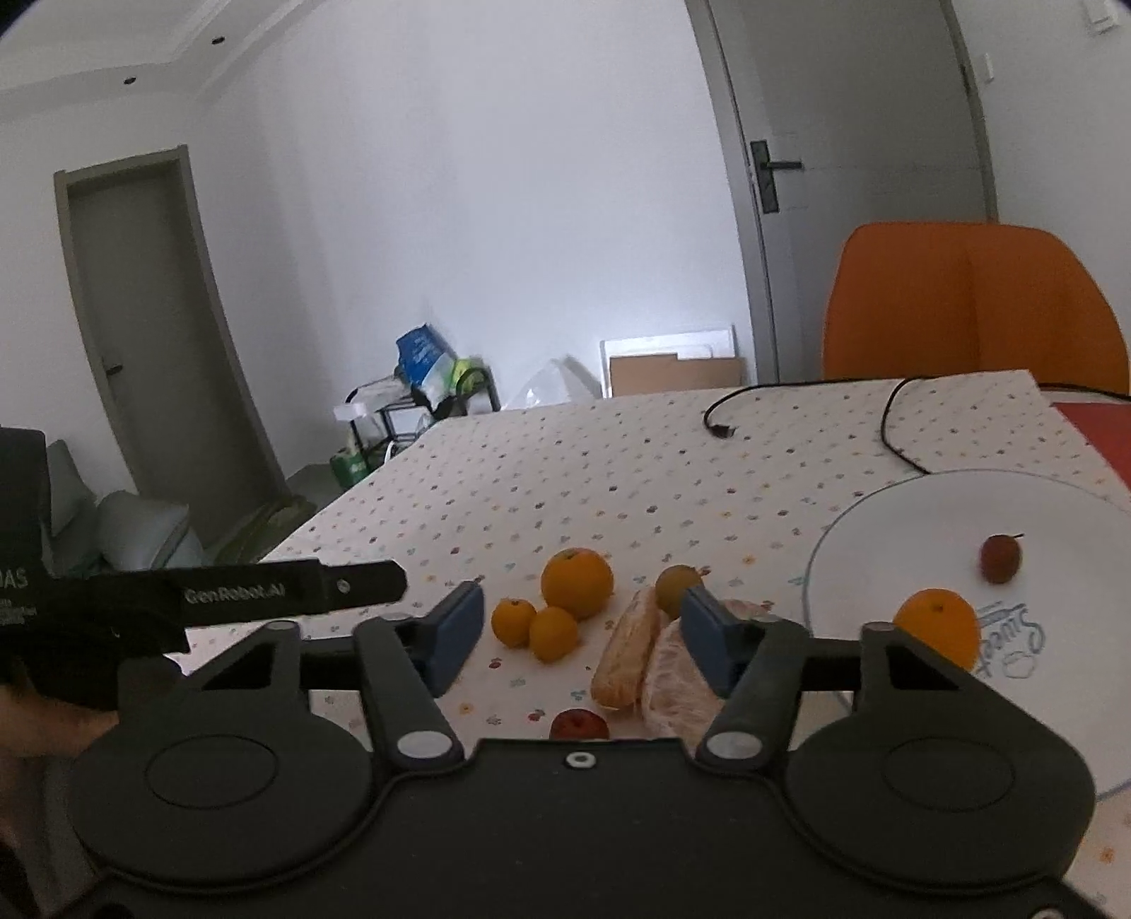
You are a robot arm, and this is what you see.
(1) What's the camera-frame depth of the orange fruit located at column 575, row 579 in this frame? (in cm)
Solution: 27
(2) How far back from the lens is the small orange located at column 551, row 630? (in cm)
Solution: 25
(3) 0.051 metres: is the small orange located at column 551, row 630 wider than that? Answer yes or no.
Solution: No.
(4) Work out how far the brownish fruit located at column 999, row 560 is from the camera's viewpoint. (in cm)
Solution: 20
